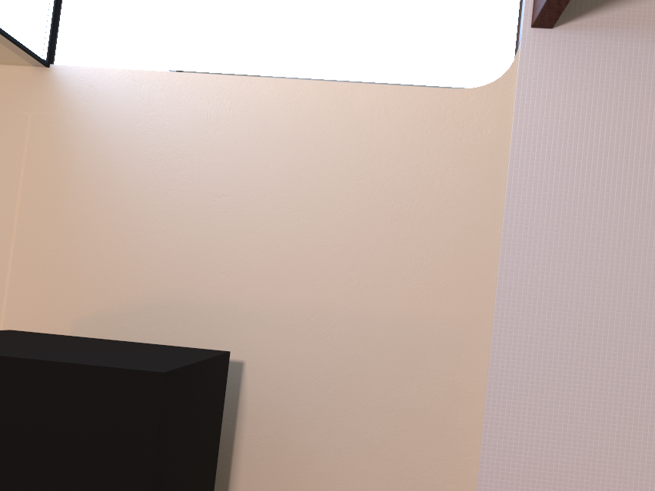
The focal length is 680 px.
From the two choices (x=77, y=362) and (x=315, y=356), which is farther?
(x=315, y=356)

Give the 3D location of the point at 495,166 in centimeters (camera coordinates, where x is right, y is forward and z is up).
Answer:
(70, 285, 33)

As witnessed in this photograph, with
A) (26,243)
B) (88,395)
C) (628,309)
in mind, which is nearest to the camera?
(88,395)

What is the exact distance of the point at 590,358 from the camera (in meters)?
2.74

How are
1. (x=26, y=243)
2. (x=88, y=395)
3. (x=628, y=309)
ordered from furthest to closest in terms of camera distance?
(x=26, y=243) > (x=628, y=309) > (x=88, y=395)

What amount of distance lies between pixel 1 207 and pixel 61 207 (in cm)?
27

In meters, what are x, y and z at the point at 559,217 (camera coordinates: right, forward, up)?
(0.95, 2.80, 0.12)

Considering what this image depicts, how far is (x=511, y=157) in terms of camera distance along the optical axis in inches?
112

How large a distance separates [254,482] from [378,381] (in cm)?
68

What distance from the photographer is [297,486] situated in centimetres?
280

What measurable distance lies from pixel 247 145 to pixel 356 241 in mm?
625

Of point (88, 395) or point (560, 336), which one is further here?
point (560, 336)

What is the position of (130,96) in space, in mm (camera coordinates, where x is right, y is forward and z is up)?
(-866, 3007, 654)

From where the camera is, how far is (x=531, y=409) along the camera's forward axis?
2.74 metres

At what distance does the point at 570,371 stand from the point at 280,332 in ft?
3.90

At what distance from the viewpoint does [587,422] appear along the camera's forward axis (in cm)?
272

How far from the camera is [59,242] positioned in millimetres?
2946

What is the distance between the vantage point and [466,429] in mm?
2762

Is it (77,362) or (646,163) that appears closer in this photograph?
(77,362)

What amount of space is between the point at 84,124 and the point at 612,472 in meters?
2.65

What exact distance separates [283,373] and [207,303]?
0.44 metres

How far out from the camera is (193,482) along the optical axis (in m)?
2.18

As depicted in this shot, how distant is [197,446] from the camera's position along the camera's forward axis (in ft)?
7.17
